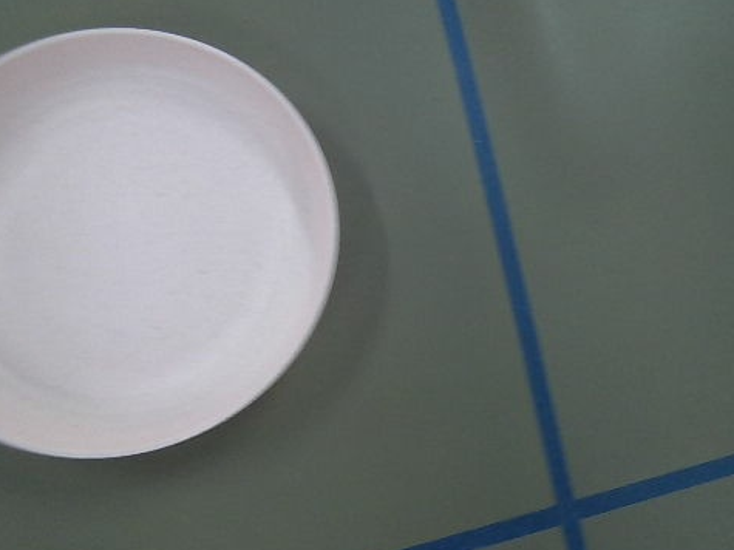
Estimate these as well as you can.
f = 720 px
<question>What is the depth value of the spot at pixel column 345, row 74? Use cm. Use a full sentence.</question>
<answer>The distance from the camera to the spot at pixel column 345, row 74 is 38.6 centimeters.</answer>
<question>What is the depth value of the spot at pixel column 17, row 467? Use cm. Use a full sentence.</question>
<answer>The distance from the camera to the spot at pixel column 17, row 467 is 33.7 centimeters.</answer>
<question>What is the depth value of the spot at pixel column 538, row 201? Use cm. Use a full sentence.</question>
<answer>The distance from the camera to the spot at pixel column 538, row 201 is 38.1 centimeters.</answer>
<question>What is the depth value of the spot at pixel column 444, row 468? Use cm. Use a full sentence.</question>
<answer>The distance from the camera to the spot at pixel column 444, row 468 is 35.0 centimeters.</answer>
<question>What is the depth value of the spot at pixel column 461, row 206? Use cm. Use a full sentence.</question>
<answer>The distance from the camera to the spot at pixel column 461, row 206 is 37.7 centimeters.</answer>
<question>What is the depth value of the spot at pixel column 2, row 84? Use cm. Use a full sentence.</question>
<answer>The distance from the camera to the spot at pixel column 2, row 84 is 35.3 centimeters.</answer>
